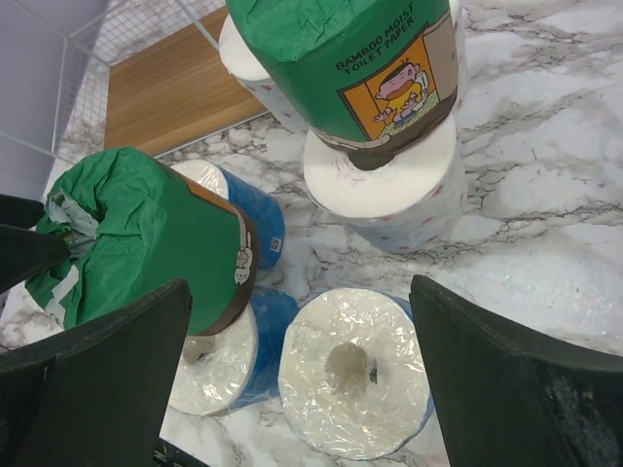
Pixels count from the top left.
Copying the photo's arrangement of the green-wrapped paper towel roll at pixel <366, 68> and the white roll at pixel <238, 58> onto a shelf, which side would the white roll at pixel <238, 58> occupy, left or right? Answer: left
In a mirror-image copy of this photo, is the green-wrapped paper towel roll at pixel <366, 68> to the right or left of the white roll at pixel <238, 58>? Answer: left
